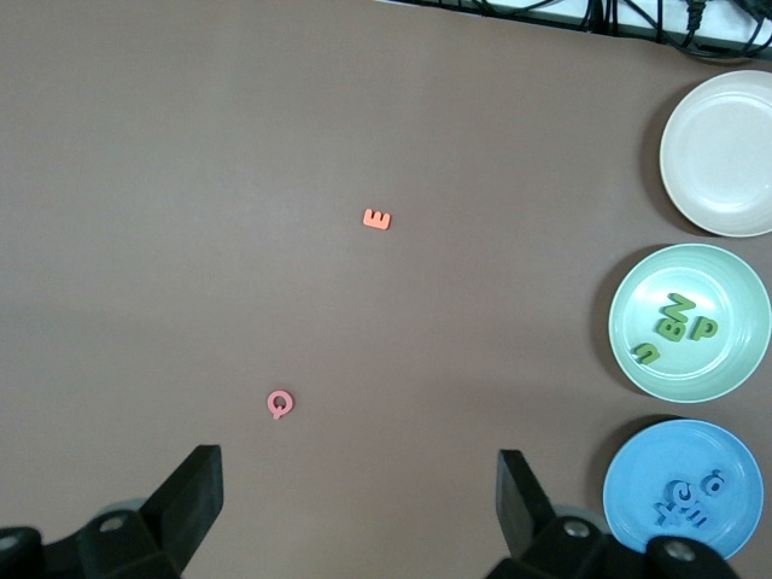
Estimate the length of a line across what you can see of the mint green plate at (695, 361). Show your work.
Real span ≈ 19.8 cm
Edges: (690, 244), (690, 402)
Span in the image = 402 − 244 = 158 px
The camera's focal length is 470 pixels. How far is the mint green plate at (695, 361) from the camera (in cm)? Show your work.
Depth = focal length × real span / span in the image = 470 × 19.8 / 158 = 58.9 cm
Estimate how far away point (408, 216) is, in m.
0.60
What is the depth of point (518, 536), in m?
0.12
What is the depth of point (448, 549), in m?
0.62
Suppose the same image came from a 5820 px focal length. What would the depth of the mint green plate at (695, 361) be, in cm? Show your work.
Depth = focal length × real span / span in the image = 5820 × 19.8 / 158 = 729.3 cm
